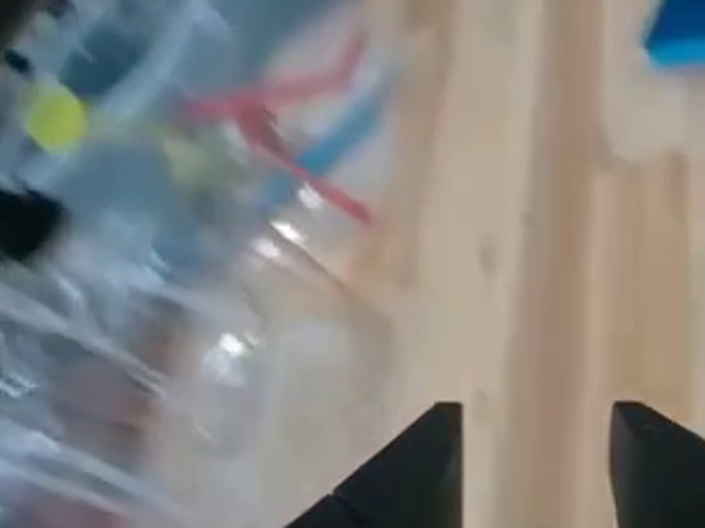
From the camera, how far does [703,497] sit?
0.068m

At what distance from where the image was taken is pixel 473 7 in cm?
47.8

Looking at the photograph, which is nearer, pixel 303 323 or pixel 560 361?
pixel 560 361

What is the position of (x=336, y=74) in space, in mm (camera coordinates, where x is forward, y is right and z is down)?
(455, -7, -114)

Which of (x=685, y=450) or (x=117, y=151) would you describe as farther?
(x=117, y=151)

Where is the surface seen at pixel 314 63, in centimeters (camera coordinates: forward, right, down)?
(43.6, -2.0, -11.5)

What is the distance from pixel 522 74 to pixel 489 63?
0.037 meters

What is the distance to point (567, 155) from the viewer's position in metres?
0.343

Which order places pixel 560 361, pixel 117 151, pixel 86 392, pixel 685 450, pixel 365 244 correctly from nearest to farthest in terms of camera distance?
pixel 685 450 → pixel 560 361 → pixel 86 392 → pixel 117 151 → pixel 365 244

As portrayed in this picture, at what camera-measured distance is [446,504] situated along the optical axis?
0.080 metres

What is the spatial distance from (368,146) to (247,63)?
0.125 metres

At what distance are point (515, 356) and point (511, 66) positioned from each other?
0.190 meters

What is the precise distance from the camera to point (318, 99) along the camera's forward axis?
0.445 meters

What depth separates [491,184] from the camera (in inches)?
14.81

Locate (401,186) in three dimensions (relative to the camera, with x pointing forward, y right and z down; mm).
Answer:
(440, 31, -46)

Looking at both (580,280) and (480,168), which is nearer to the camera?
(580,280)

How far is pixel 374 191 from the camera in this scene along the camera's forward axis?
458mm

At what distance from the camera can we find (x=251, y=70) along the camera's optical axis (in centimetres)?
38.9

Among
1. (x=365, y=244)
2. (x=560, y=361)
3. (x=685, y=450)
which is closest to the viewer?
(x=685, y=450)

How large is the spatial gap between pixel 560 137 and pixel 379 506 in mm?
313

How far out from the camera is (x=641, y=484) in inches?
3.32

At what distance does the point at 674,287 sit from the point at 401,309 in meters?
0.155

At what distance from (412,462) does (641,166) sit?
0.261 metres
